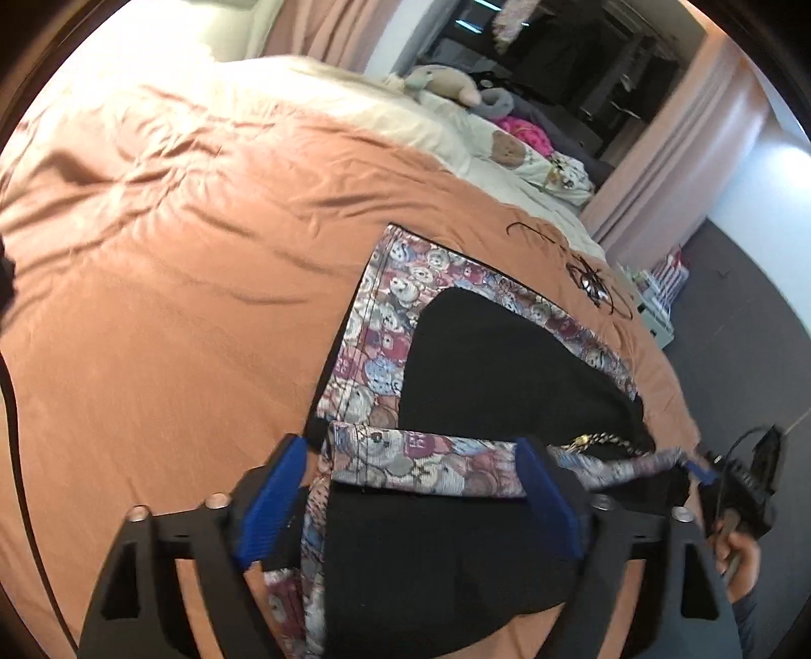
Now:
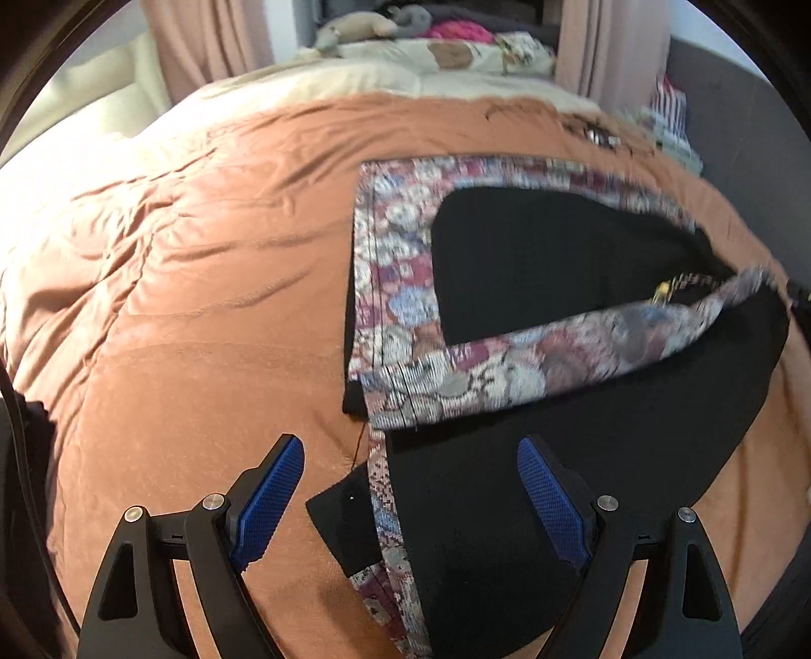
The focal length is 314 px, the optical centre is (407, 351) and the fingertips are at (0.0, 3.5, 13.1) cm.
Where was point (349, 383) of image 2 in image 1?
[314, 418]
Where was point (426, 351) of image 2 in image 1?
[382, 421]
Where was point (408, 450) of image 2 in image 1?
[346, 493]
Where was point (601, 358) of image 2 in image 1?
[512, 482]
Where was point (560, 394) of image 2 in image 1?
[472, 492]
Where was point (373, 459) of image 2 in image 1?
[316, 486]
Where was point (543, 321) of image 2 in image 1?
[480, 437]
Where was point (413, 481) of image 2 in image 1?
[344, 518]
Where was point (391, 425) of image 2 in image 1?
[347, 481]
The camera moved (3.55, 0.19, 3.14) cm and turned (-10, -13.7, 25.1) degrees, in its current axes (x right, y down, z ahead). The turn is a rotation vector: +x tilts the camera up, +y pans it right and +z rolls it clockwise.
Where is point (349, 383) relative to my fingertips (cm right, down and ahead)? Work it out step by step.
Same point in image 1: (314, 418)
Lens distortion: small
Corrected for the turn = (314, 418) rotated by (10, 13.7, -25.1) degrees = (414, 378)
Shift in x = 414 - 349 = 65 px
Pixels from centre = 414 - 407 = 7 px
Depth = (focal length * move right - pixels from centre * move ahead) / shift = (314 * 3.55 - 7 * 3.14) / 65 = (1114.7 - 21.98) / 65 = 1092.72 / 65 = 16.8 cm
Right of the camera = (x - centre x) * depth / focal length = (349 - 407) * 16.8 / 314 = -3.1 cm
Down from the camera = (y - centre y) * depth / focal length = (383 - 351) * 16.8 / 314 = 1.7 cm
Offset = (right, down, depth) - fingertips = (-3.1, 1.7, 16.8) - (0.0, 3.5, 13.1) = (-3.1, -1.8, 3.7) cm
Between the fingers? no
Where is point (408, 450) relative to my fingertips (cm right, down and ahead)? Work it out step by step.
Same point in image 1: (346, 493)
Lens distortion: small
Corrected for the turn = (346, 493) rotated by (10, 13.7, -25.1) degrees = (472, 429)
Shift in x = 472 - 408 = 64 px
Pixels from centre = 472 - 407 = 65 px
Depth = (focal length * move right - pixels from centre * move ahead) / shift = (314 * 3.55 - 65 * 3.14) / 64 = (1114.7 - 204.1) / 64 = 910.6 / 64 = 14.2 cm
Right of the camera: about 0.0 cm
Down from the camera: about 4.7 cm
Offset = (right, down, depth) - fingertips = (0.0, 4.7, 14.2) - (0.0, 3.5, 13.1) = (0.0, 1.2, 1.1) cm
Between the fingers? maybe
